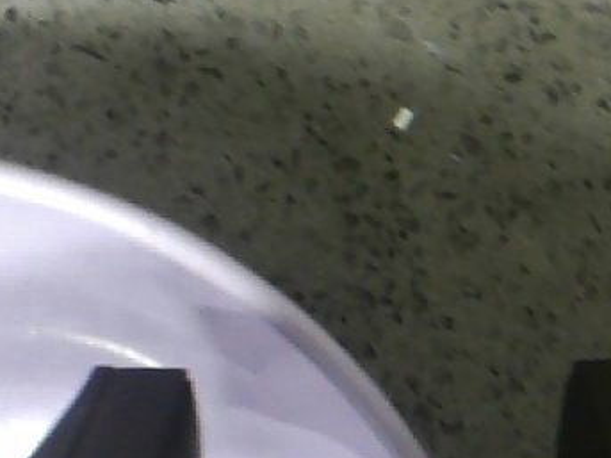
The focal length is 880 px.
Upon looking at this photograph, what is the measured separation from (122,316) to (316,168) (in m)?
0.040

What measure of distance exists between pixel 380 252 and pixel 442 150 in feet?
0.068

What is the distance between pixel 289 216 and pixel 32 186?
60 mm

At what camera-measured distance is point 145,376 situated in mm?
106

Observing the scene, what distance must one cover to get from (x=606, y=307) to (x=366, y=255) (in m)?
0.044

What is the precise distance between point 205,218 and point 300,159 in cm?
1.9

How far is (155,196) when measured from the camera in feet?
0.501

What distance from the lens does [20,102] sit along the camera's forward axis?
152mm

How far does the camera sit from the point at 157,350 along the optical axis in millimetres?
147

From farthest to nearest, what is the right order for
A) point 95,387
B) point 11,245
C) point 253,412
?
point 253,412 > point 11,245 > point 95,387

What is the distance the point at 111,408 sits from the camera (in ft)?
0.327

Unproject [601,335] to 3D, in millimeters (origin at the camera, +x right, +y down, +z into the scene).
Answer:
(53, 19, 156)

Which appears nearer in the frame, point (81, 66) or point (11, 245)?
point (11, 245)

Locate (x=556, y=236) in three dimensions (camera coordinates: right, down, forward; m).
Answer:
(0.044, 0.001, 0.153)

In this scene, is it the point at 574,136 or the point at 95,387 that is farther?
the point at 574,136

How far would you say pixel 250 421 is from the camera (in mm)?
148

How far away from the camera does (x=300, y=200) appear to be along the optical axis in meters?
0.153

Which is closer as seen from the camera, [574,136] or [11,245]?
[11,245]

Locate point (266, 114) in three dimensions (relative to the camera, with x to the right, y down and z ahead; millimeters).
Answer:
(-7, -19, 151)

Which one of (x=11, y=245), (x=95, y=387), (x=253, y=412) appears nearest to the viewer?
(x=95, y=387)

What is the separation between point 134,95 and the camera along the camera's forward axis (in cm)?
15.1

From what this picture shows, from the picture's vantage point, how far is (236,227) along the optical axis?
0.153m

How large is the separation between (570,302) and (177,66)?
8.0 cm
